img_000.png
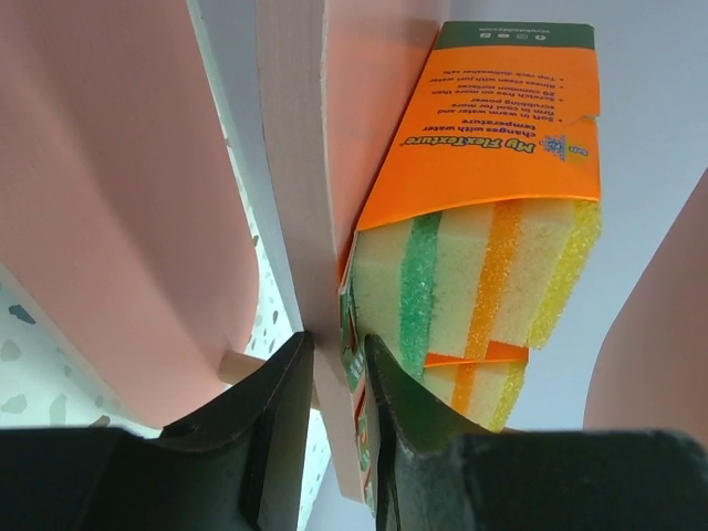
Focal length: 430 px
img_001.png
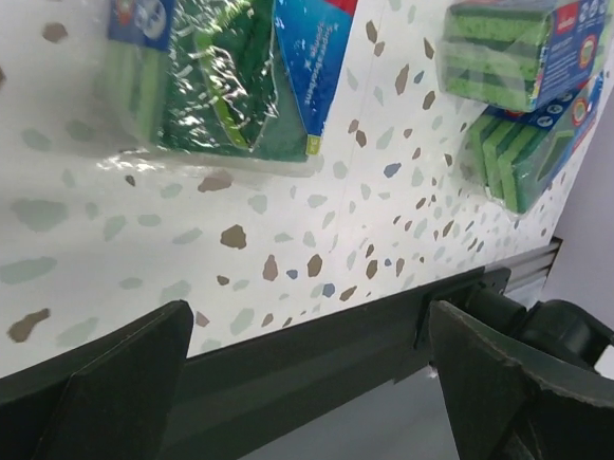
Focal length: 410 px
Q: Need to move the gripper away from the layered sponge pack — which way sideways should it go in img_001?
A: left
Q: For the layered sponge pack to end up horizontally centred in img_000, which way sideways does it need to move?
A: left
